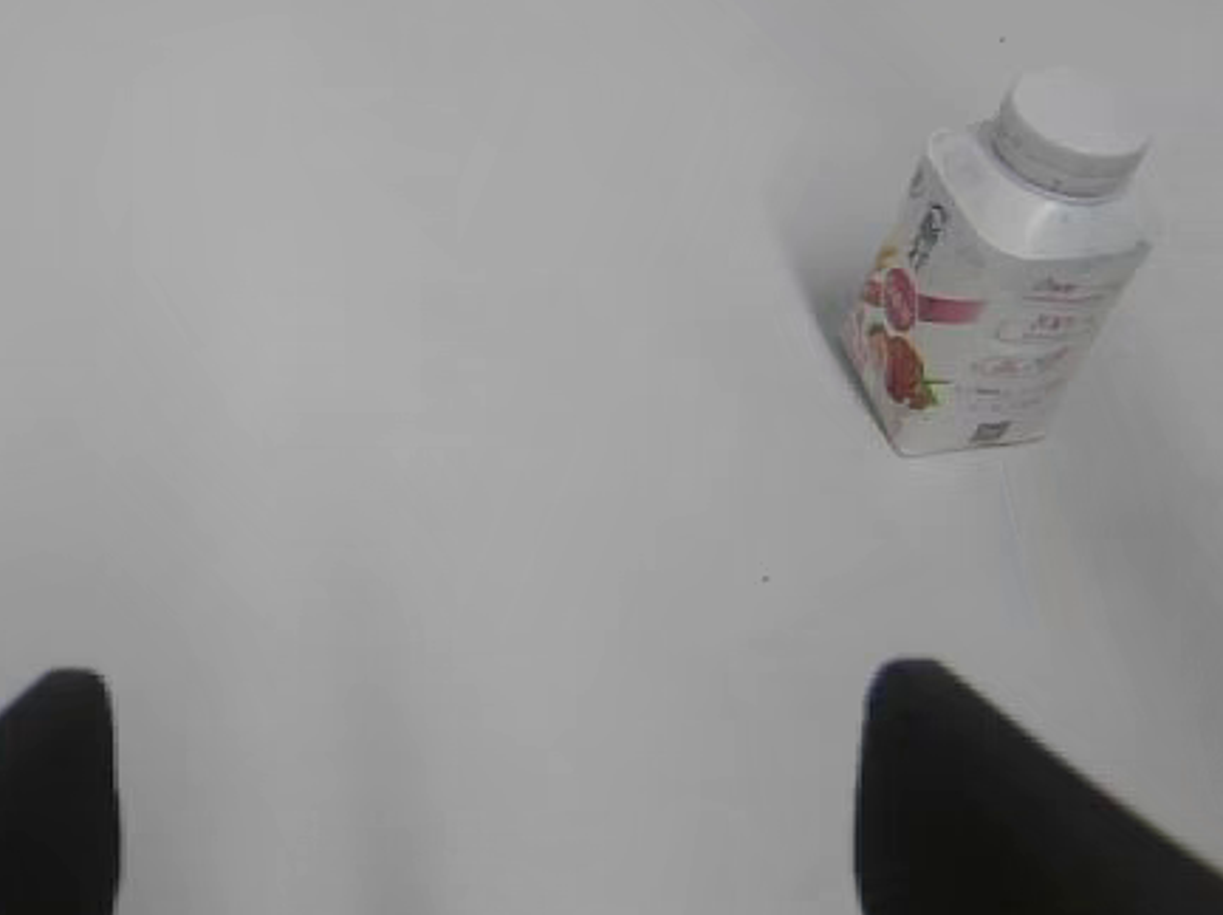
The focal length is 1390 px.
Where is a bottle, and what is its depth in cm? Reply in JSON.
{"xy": [995, 300], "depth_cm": 27.5}
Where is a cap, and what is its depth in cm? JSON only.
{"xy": [1071, 131], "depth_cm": 26.4}
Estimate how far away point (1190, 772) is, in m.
0.277
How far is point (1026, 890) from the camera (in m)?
0.085
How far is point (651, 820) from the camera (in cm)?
26.1
